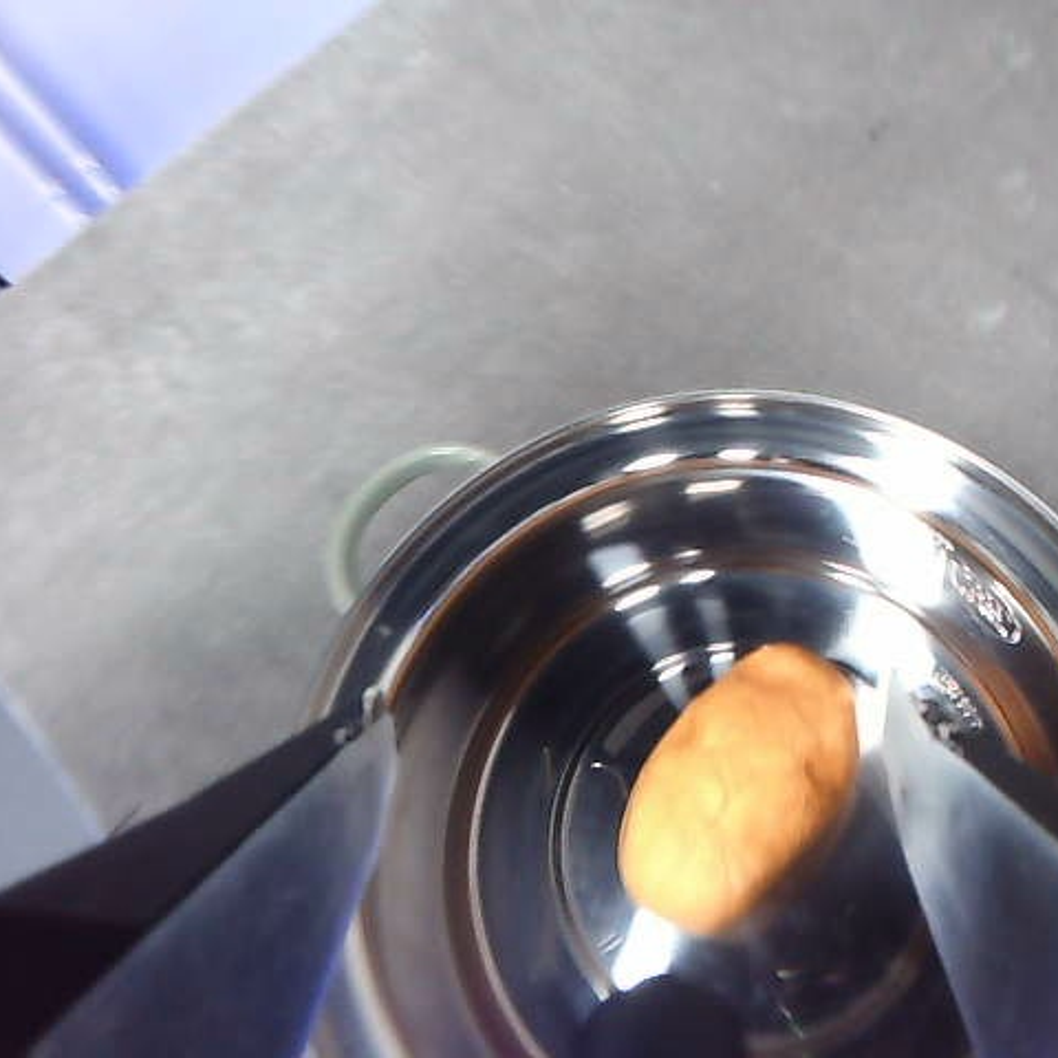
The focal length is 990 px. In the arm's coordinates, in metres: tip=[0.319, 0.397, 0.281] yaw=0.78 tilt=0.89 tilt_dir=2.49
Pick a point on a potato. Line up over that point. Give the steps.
Potato: pixel (741, 785)
Going straight down, the gripper lands at: (739, 904)
Gap right in the picture ≈ 0.003 m
Gap up in the picture ≈ 0.030 m
Picture right, in the arm's axes = (cos(yaw), sin(yaw)) = (cos(0.78), sin(0.78)) = (0.711, 0.703)
Picture up, in the arm's axes = (-sin(yaw), cos(yaw)) = (-0.703, 0.711)
Move = gap right · picture right + gap up · picture up = 0.003 · (0.711, 0.703) + 0.030 · (-0.703, 0.711) = (-0.019, 0.023) m
New position = tip + move = (0.319, 0.397) + (-0.019, 0.023) = (0.300, 0.420) m
Distance to move = √((-0.019)² + 0.023²) = 0.030 m
Lined up already (within 0.02 m)? 0.030 ≥ 0.02, so no
